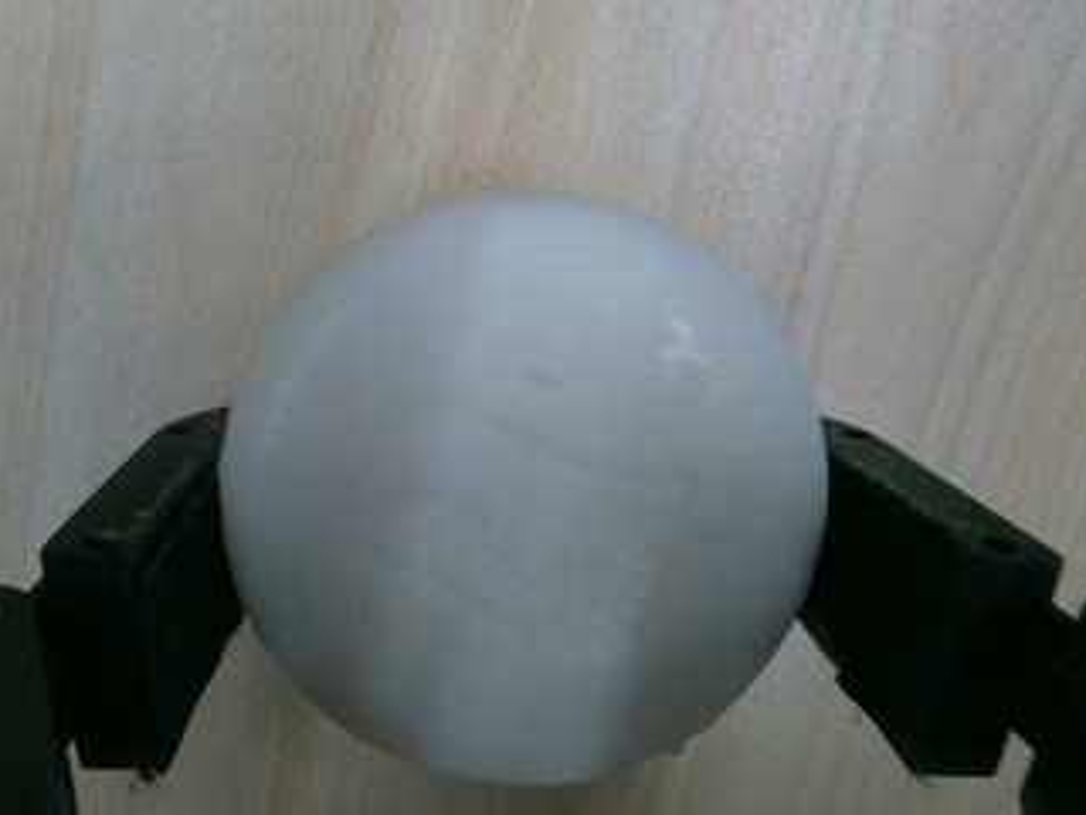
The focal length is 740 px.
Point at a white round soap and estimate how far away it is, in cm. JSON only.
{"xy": [524, 456], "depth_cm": 6.8}
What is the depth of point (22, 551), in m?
0.112
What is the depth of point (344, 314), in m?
0.071
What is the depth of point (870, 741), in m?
0.118
